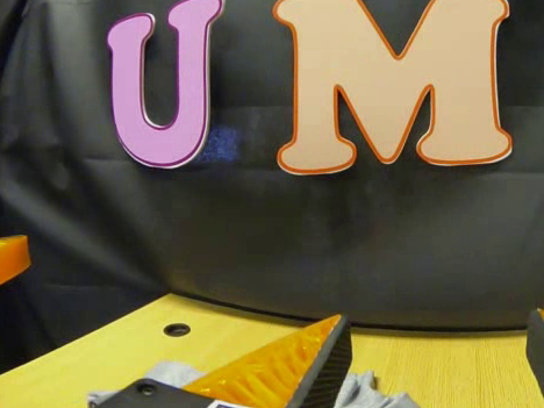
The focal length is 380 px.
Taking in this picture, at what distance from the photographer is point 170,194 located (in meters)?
0.657

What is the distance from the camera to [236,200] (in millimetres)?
627

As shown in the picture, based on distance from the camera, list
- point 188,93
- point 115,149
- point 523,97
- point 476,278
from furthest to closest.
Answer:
point 115,149
point 188,93
point 476,278
point 523,97

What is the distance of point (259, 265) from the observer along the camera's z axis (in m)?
0.650

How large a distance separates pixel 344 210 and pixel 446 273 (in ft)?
0.648

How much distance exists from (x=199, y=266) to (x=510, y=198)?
0.562 metres

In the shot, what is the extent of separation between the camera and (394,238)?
0.553 metres

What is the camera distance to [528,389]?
36.8cm

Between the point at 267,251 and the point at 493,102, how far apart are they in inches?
18.06

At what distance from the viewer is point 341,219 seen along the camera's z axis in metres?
0.578

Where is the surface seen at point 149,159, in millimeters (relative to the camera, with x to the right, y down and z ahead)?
(-227, -78, 641)

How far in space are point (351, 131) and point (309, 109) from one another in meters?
0.076

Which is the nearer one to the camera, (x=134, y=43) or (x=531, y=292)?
(x=531, y=292)

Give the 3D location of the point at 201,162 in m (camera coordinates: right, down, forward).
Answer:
(-0.123, -0.074, 0.627)

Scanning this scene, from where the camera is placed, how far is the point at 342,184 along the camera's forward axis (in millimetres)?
565

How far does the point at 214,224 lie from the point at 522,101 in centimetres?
56.0

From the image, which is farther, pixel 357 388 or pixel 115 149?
pixel 115 149

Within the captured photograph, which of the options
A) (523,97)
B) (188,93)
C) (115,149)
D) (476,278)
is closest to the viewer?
(523,97)

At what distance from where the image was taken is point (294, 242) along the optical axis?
615 millimetres

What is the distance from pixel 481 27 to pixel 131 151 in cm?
64.1

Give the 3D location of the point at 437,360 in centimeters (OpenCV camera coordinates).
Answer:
(23.3, 29.4, 50.8)

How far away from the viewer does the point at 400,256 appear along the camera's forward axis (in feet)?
1.820
